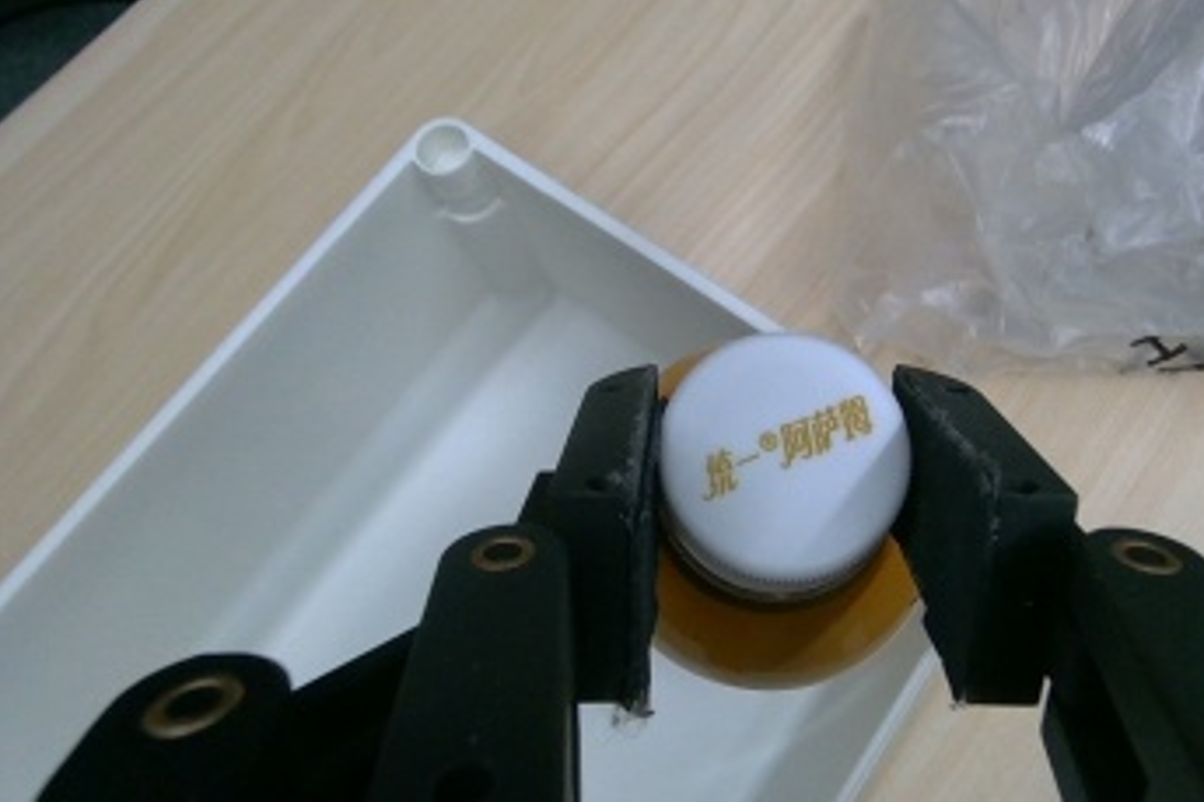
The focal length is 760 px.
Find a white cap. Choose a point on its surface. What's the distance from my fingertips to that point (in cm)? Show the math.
Where the fingertips would meet: pixel (775, 432), depth ≈ 11.4 cm
White cap: pixel (785, 450), depth ≈ 9.0 cm
Ahead = object depth - fingertip depth = 9.0 - 11.4 = -2.4 cm
Right of the fingertips ≈ -0.1 cm
Down from the fingertips ≈ 0.1 cm
Total distance = sqrt(ahead^2 + right^2 + down^2) = sqrt((-2.4)^2 + (-0.1)^2 + 0.1^2) = 2.4 cm
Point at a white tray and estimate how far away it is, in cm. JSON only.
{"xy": [358, 436], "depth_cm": 27.1}
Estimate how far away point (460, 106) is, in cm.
32.3
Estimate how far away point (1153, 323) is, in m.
0.23
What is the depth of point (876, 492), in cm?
8.9
